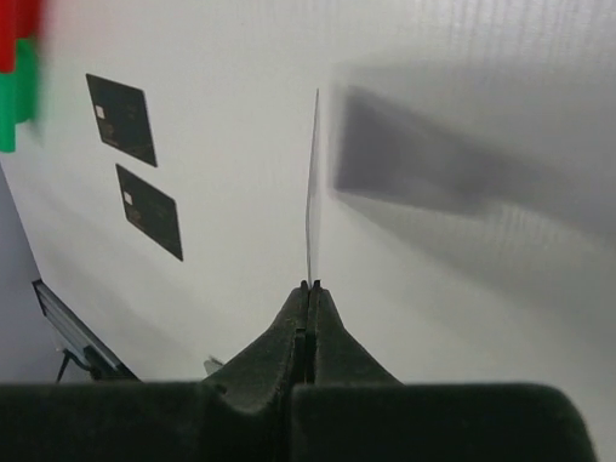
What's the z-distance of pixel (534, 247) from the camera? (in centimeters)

About 15.9 centimeters.

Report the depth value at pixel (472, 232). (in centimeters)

About 17.4 centimeters.

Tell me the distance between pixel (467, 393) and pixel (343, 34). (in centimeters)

About 17.3 centimeters.

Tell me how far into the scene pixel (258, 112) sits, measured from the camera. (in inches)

About 9.3 inches.

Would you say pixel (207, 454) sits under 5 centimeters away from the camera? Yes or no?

Yes.

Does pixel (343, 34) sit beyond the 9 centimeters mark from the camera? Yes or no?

Yes.

